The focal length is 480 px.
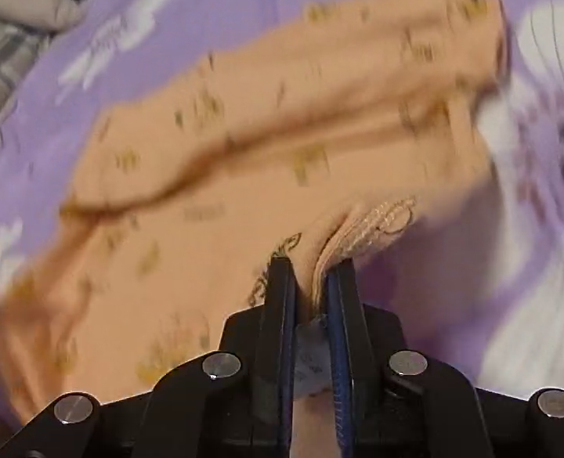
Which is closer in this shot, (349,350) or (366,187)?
(349,350)

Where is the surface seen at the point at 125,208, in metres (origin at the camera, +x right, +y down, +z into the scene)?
(-0.117, -0.013, 0.350)

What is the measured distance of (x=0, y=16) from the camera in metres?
0.925

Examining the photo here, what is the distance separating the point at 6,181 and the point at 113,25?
0.330 meters

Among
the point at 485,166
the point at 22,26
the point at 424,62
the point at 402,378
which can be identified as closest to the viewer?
the point at 402,378

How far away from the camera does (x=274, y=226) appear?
263 mm

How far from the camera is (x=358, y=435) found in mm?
70

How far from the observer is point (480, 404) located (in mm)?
74

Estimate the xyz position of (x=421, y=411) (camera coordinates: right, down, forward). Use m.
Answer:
(0.022, 0.030, 0.072)

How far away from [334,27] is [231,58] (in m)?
0.109

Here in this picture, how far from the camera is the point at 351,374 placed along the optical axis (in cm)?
7.9

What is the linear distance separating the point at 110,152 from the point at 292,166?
0.599 ft

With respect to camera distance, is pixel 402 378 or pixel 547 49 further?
pixel 547 49

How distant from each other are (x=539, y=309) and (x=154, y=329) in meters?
0.196

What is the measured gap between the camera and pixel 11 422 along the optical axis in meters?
0.335

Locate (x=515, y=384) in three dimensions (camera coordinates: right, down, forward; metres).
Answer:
(0.082, 0.059, 0.154)

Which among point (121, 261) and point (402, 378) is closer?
point (402, 378)

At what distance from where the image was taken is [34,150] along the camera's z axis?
0.583m

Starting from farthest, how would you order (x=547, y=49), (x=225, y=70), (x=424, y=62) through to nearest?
(x=225, y=70)
(x=424, y=62)
(x=547, y=49)

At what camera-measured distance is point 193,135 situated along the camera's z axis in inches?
13.44

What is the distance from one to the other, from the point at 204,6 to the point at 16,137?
362mm

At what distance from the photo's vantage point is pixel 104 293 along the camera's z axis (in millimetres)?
308

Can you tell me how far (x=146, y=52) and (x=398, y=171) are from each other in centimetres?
44.1
